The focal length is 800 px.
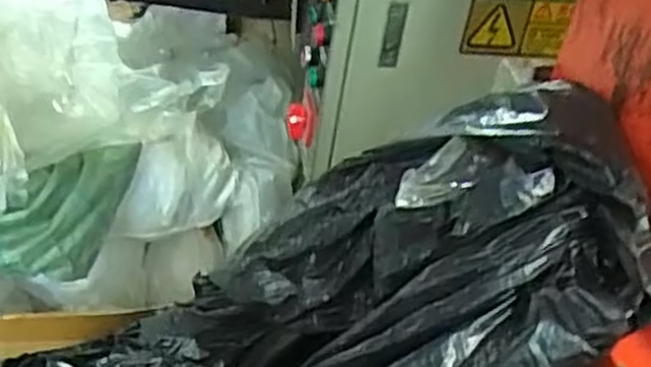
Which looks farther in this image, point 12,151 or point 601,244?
point 12,151

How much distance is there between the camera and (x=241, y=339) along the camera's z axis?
0.866 metres

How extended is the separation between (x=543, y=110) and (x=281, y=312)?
1.001 ft

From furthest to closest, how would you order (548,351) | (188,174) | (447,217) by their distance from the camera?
(188,174)
(447,217)
(548,351)

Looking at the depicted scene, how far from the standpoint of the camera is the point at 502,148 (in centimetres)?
52.5

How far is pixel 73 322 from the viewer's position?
1.204 metres

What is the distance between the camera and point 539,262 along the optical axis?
1.667 ft

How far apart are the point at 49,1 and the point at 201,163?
40.2 cm

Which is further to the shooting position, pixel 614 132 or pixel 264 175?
pixel 264 175

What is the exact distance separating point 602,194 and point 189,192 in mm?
974

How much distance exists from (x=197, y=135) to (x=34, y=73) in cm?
35.9

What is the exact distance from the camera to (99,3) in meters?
1.178

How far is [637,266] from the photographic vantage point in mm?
474

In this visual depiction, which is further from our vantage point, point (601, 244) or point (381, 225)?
point (381, 225)

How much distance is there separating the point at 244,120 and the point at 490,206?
985mm

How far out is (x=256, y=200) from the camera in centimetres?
148.0

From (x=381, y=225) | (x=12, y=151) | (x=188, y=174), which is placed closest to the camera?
(x=381, y=225)

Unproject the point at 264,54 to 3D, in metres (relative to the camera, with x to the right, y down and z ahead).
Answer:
(-0.124, -0.258, 1.620)

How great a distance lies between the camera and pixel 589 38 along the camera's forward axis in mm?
610

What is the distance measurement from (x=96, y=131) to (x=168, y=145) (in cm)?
21.9

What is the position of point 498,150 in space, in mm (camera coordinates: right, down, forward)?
(112, -21, 526)

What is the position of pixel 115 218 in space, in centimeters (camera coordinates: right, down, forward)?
(-35.1, 5.7, 131.1)

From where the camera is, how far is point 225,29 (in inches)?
62.94
